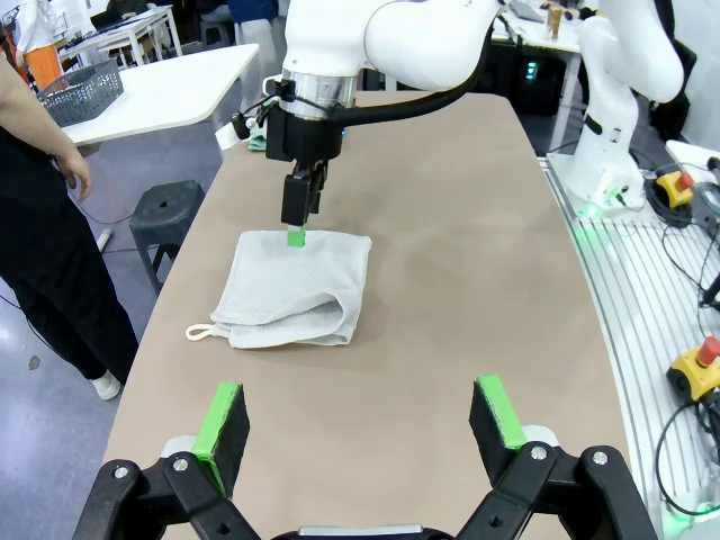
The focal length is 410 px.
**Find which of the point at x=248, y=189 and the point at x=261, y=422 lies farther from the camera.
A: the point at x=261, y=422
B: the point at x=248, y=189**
B

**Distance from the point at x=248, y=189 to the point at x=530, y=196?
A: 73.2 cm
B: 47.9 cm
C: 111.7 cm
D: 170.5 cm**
B

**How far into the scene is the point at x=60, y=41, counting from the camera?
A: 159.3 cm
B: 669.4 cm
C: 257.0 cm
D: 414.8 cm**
C

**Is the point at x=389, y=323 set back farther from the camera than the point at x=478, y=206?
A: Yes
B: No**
B

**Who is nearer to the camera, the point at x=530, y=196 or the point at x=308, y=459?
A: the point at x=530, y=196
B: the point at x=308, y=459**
B

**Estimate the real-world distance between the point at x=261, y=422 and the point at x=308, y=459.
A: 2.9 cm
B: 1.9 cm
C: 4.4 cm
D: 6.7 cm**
D

